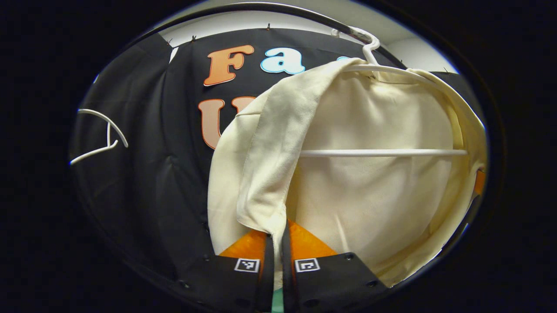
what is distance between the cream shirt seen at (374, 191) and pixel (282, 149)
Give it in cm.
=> 11.8 cm or so.
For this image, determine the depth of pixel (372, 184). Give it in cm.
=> Looks like 12.5 cm.
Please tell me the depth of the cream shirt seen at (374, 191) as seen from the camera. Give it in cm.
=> 12.5 cm or so.
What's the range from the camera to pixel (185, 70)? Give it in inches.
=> 21.3 in.
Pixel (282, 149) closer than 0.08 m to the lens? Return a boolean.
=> False
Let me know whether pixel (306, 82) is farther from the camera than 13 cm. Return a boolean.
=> False
